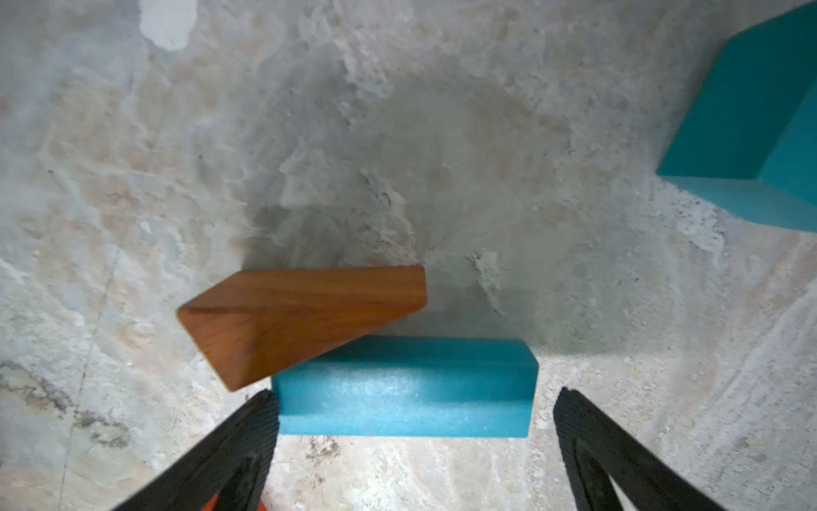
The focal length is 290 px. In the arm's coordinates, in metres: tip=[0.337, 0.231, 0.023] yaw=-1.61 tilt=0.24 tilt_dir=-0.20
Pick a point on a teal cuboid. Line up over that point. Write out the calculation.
Teal cuboid: at (405, 385)
Going straight down, the gripper lands at: (416, 416)
Gap right in the picture ≈ -0.003 m
Gap up in the picture ≈ 0.012 m
Picture right, in the arm's axes = (cos(yaw), sin(yaw)) = (cos(-1.61), sin(-1.61)) = (-0.039, -0.999)
Picture up, in the arm's axes = (-sin(yaw), cos(yaw)) = (0.999, -0.039)
Move = gap right × picture right + gap up × picture up = -0.003 × (-0.039, -0.999) + 0.012 × (0.999, -0.039) = (0.012, 0.003) m
Target = tip + move = (0.337, 0.231) + (0.012, 0.003) = (0.349, 0.234) m
Distance to move = √(0.012² + 0.003²) = 0.012 m
Lined up before moving (within 0.02 m)? 0.012 < 0.02, so yes
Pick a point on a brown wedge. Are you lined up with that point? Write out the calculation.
Brown wedge: at (301, 317)
Going straight down, the gripper lands at: (416, 416)
Gap right in the picture ≈ -0.031 m
Gap up in the picture ≈ 0.038 m
Picture right, in the arm's axes = (cos(yaw), sin(yaw)) = (cos(-1.61), sin(-1.61)) = (-0.039, -0.999)
Picture up, in the arm's axes = (-sin(yaw), cos(yaw)) = (0.999, -0.039)
Move = gap right × picture right + gap up × picture up = -0.031 × (-0.039, -0.999) + 0.038 × (0.999, -0.039) = (0.039, 0.029) m
Target = tip + move = (0.337, 0.231) + (0.039, 0.029) = (0.376, 0.260) m
Distance to move = √(0.039² + 0.029²) = 0.049 m
Lined up (within 0.02 m)? 0.049 ≥ 0.02, so no
